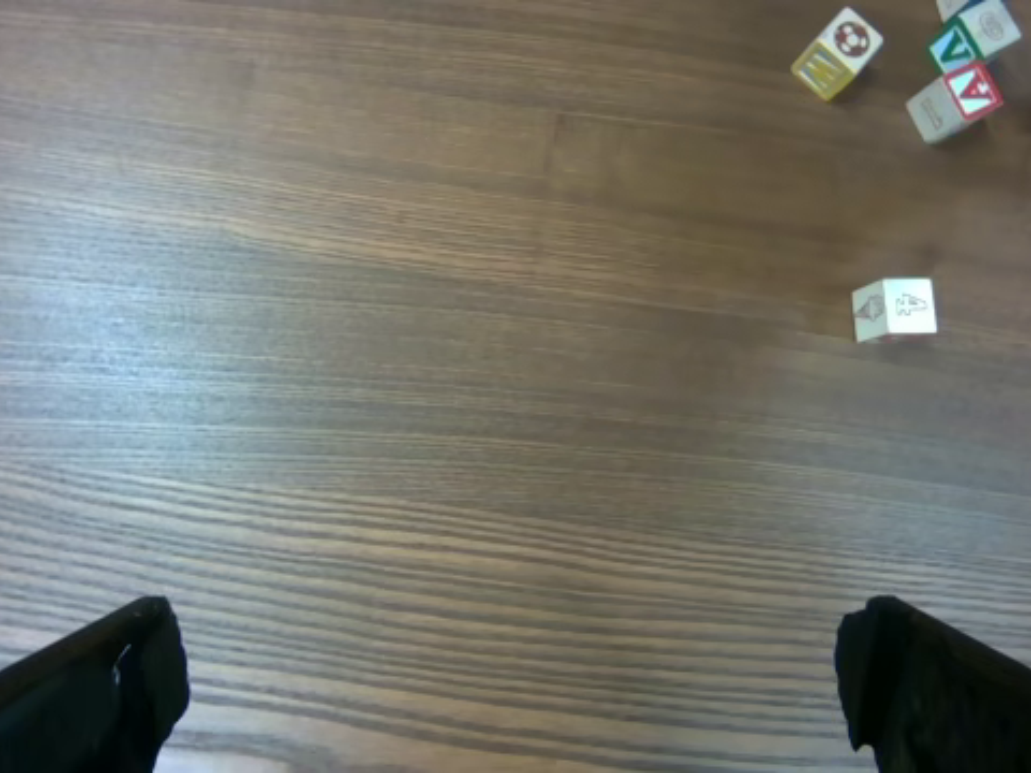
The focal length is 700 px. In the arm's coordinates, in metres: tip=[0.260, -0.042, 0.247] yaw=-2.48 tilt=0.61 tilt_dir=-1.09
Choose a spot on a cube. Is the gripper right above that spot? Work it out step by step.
Cube: at (845, 50)
Spot straight below the gripper: (453, 527)
Gap right in the image ≈ 0.208 m
Gap up in the image ≈ 0.264 m
Image right, in the arm's axes = (cos(yaw), sin(yaw)) = (cos(-2.48), sin(-2.48)) = (-0.789, -0.614)
Image up, in the arm's axes = (-sin(yaw), cos(yaw)) = (0.614, -0.789)
Move = gap right · image right + gap up · image up = 0.208 · (-0.789, -0.614) + 0.264 · (0.614, -0.789) = (-0.002, -0.336) m
Target = tip + move = (0.260, -0.042) + (-0.002, -0.336) = (0.258, -0.378) m
Distance to move = √((-0.002)² + (-0.336)²) = 0.336 m
Lined up (within 0.02 m)? 0.336 ≥ 0.02, so no
